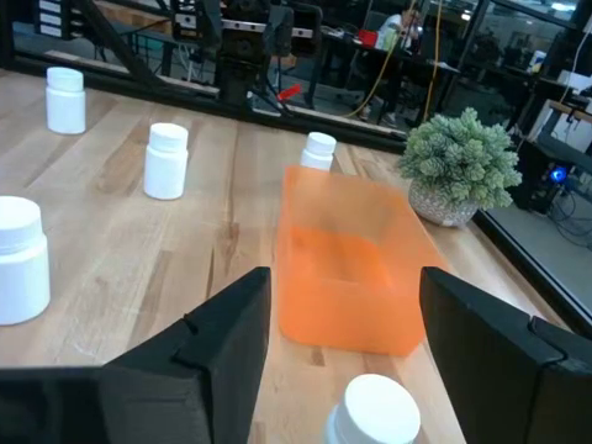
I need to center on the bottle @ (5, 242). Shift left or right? left
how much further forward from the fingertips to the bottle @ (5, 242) approx. 11.0 cm
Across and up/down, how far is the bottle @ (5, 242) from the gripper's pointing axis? 18.7 cm to the left; 3.5 cm down
